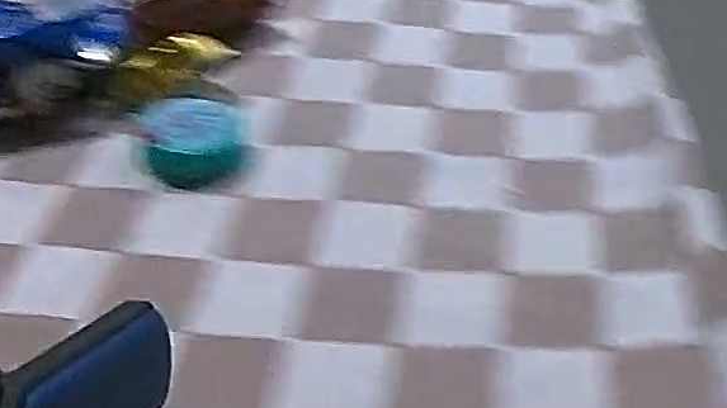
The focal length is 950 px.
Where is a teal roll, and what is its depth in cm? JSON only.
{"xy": [194, 140], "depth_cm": 39.6}
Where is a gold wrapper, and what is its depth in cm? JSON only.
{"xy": [175, 63], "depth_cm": 43.8}
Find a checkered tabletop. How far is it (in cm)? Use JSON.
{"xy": [359, 181], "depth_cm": 41.0}
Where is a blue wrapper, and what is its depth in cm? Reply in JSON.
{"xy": [17, 48], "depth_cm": 38.8}
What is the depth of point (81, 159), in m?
0.400
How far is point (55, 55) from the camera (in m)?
0.397
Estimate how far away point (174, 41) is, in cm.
44.4
